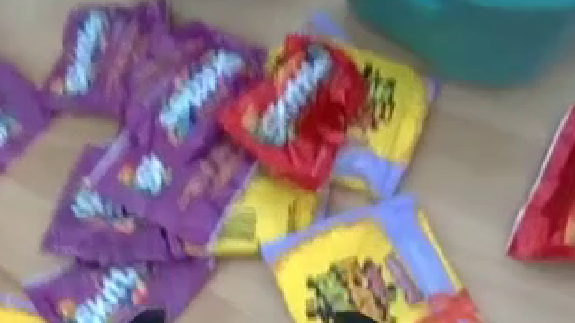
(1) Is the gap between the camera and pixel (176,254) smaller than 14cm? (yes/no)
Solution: No
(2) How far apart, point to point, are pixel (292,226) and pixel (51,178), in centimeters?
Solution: It's about 14.8cm.
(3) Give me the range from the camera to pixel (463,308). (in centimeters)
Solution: Close to 27.8cm.
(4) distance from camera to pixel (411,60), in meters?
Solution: About 0.343m from the camera.
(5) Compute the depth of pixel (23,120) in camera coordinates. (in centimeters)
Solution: Looks like 35.9cm.
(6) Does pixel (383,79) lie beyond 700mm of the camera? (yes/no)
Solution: No
